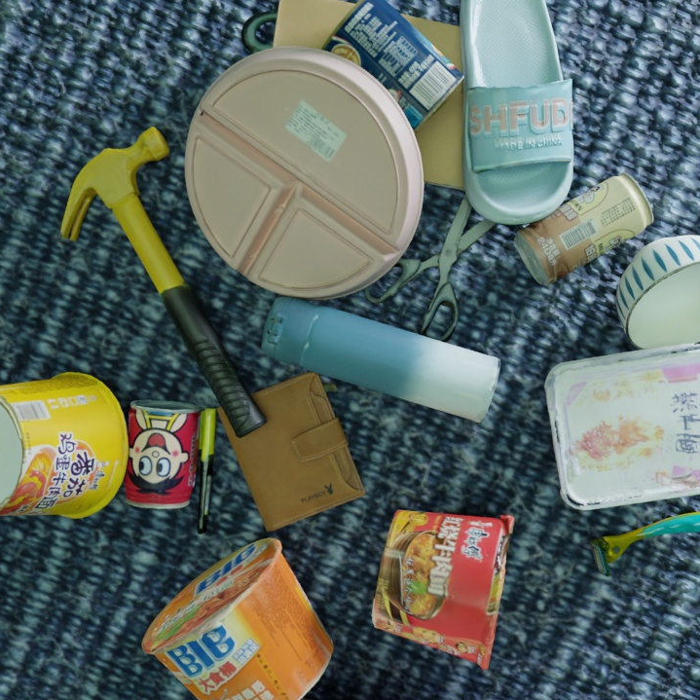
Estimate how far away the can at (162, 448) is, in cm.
84.0
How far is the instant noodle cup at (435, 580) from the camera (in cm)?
81.2
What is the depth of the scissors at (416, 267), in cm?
84.6
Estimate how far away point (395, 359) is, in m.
0.80
